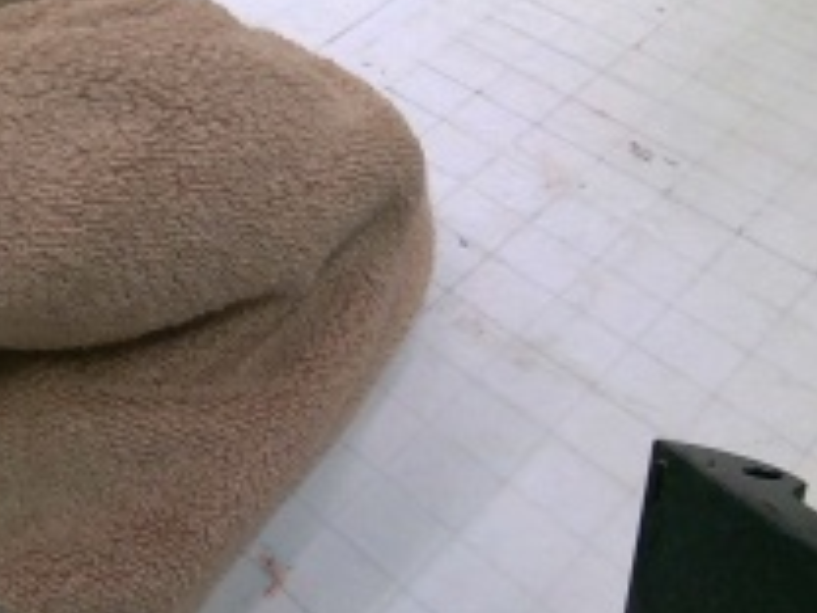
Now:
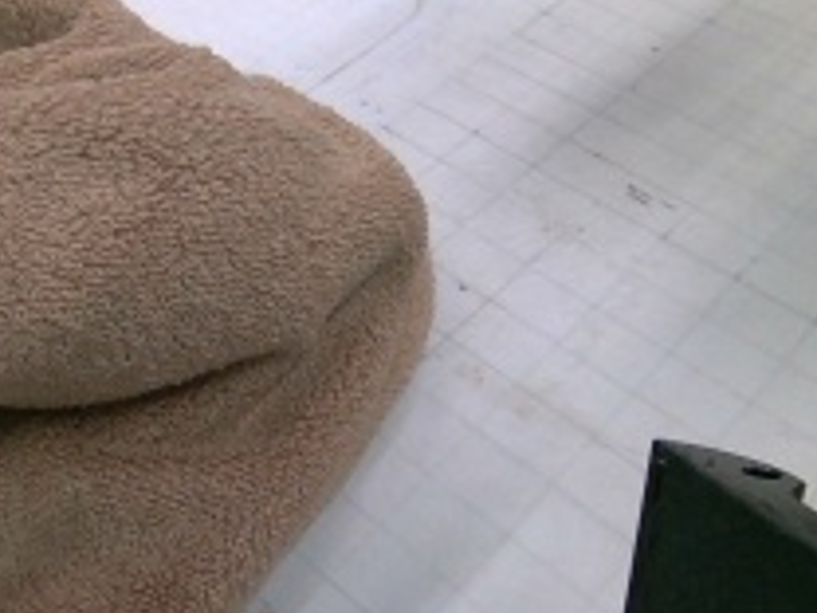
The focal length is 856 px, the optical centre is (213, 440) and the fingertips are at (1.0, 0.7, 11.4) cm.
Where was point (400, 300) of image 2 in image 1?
[398, 248]
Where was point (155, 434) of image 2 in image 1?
[155, 376]
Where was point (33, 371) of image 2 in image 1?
[34, 306]
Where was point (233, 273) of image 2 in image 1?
[231, 213]
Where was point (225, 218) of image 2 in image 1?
[223, 158]
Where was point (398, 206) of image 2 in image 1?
[395, 151]
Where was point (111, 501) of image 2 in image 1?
[111, 438]
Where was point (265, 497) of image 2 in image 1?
[264, 436]
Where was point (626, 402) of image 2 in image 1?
[625, 353]
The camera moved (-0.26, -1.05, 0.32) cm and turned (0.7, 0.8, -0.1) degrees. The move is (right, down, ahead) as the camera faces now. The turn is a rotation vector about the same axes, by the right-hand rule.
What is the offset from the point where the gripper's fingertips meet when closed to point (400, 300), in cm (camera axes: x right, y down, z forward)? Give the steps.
Same point in image 1: (398, 248)
Lens distortion: small
Corrected for the turn = (398, 248) rotated by (-0.7, -0.8, 0.1) degrees = (385, 260)
Parallax in y = 260 - 300 = -40 px
Pixels from centre = 260 - 440 = -180 px
Depth = (focal length · move down - pixels from centre · move ahead) / parallax = (856 · (-1.05) - (-180) · 0.32) / (-40) = (-898.8 - (-57.6)) / (-40) = -841.2 / (-40) = 21.0 cm
Right of the camera = (x - centre x) · depth / focal length = (400 - 213) · 21.0 / 856 = 4.6 cm
Down from the camera = (y - centre y) · depth / focal length = (300 - 440) · 21.0 / 856 = -3.4 cm
From the fingertips = (right, down, depth) - fingertips = (4.6, -3.4, 21.0) - (1.0, 0.7, 11.4) = (3.6, -4.1, 9.6) cm
Between the fingers? no
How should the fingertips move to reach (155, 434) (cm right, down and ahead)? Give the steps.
Same point in image 1: (155, 376)
Lens distortion: small
Corrected for the turn = (155, 376) rotated by (-0.7, -0.8, 0.1) degrees = (143, 386)
Parallax in y = 386 - 434 = -48 px
Pixels from centre = 386 - 440 = -54 px
Depth = (focal length · move down - pixels from centre · move ahead) / parallax = (856 · (-1.05) - (-54) · 0.32) / (-48) = (-898.8 - (-17.28)) / (-48) = -881.52 / (-48) = 18.4 cm
Right of the camera = (x - centre x) · depth / focal length = (155 - 213) · 18.4 / 856 = -1.2 cm
Down from the camera = (y - centre y) · depth / focal length = (434 - 440) · 18.4 / 856 = -0.1 cm
From the fingertips = (right, down, depth) - fingertips = (-1.2, -0.1, 18.4) - (1.0, 0.7, 11.4) = (-2.2, -0.8, 7.0) cm
Between the fingers? no
